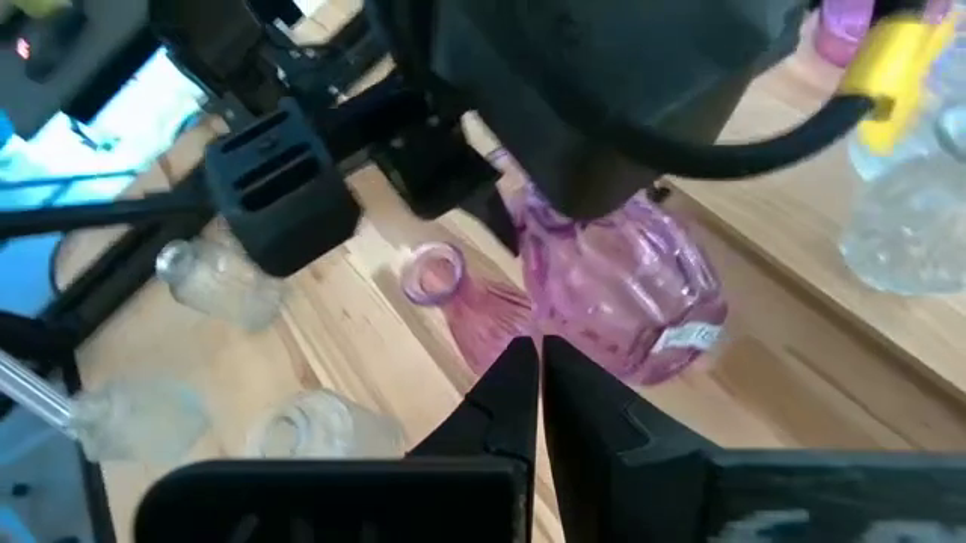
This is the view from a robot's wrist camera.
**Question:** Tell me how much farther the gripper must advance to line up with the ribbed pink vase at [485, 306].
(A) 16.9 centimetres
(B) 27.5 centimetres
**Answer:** (A)

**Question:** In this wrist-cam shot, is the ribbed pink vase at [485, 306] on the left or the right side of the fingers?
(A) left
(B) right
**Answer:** (A)

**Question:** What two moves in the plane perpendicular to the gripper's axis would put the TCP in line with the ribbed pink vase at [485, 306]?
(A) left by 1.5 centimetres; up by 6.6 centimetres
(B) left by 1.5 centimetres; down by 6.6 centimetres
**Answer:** (B)

